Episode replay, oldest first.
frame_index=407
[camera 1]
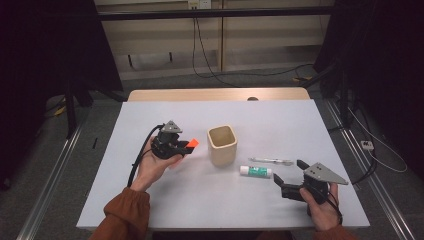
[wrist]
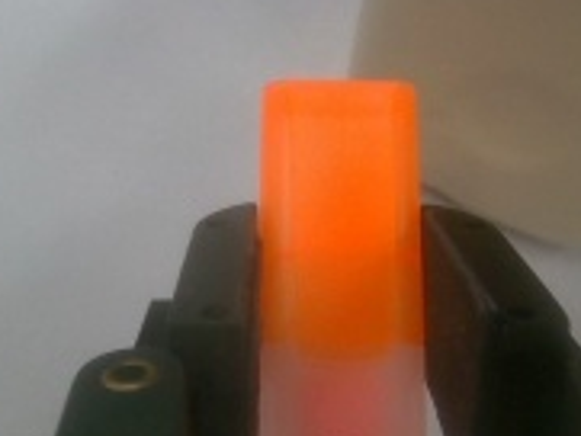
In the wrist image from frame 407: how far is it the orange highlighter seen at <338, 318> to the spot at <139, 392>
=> ~2.7 centimetres
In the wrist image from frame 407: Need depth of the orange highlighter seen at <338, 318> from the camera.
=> ~8.4 centimetres
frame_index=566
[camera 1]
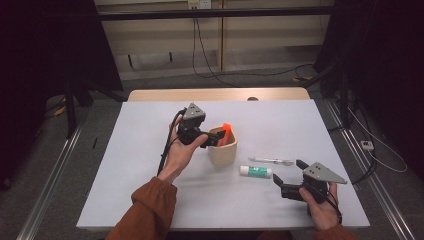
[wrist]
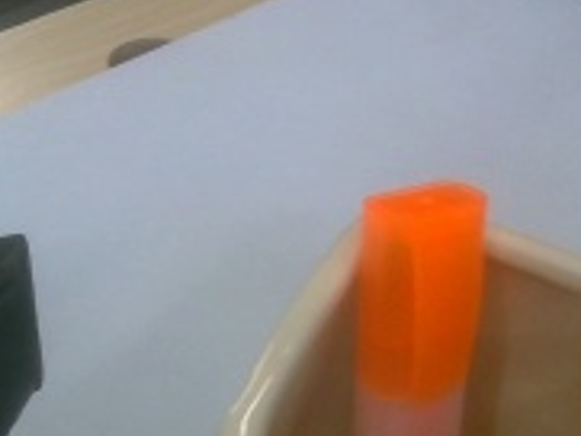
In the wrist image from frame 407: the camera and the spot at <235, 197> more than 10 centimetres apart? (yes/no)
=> yes
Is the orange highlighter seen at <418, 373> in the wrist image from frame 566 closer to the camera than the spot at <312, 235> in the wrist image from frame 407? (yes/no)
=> no
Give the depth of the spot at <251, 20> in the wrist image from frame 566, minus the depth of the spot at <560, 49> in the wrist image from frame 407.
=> 28.3 centimetres
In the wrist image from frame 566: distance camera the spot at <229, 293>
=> ~26.4 centimetres
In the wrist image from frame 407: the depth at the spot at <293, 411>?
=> ~8.1 centimetres
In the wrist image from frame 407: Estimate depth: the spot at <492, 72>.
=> ~14.0 centimetres
